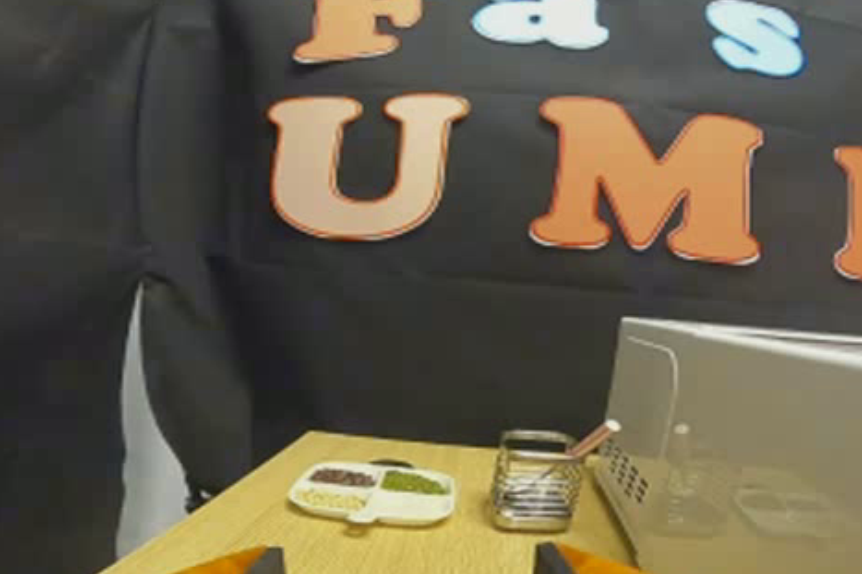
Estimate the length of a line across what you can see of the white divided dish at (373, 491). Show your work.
Physical size ≈ 17.7 cm
Edges: (290, 488), (456, 496)
Size in the image = sqrt((456 - 290)^2 + (496 - 488)^2) = 166 px
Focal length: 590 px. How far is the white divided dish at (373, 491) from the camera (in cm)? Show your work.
Depth = focal length * physical size / size in the image = 590 * 17.7 / 166 = 62.9 cm
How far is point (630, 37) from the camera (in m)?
0.846
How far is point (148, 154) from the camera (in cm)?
97.8
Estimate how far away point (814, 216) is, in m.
0.790
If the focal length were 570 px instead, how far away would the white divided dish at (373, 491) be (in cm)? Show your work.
Depth = focal length * physical size / size in the image = 570 * 17.7 / 166 = 60.8 cm
